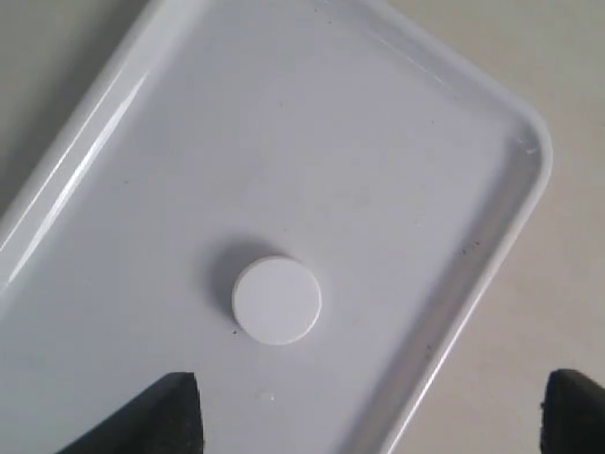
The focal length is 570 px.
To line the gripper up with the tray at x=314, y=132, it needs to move 25 mm left.
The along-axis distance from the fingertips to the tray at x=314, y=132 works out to 172 mm.
